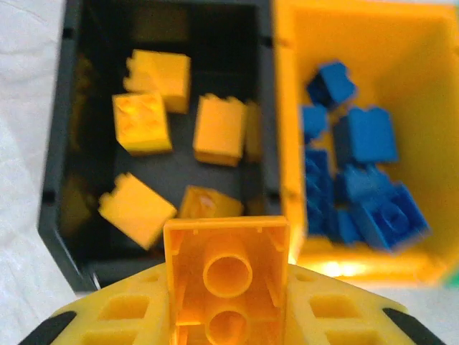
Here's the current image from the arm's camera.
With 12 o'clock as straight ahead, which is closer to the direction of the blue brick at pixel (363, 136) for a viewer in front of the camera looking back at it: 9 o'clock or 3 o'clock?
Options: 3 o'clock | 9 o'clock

9 o'clock

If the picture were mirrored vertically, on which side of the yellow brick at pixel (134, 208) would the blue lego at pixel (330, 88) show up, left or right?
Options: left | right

right

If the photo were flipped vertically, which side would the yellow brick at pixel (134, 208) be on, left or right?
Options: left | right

left

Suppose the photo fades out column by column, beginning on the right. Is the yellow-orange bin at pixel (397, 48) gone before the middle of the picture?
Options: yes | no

yes

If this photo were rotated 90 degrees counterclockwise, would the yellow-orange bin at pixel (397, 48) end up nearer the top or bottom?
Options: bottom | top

top

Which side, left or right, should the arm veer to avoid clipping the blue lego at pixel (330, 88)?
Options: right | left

left

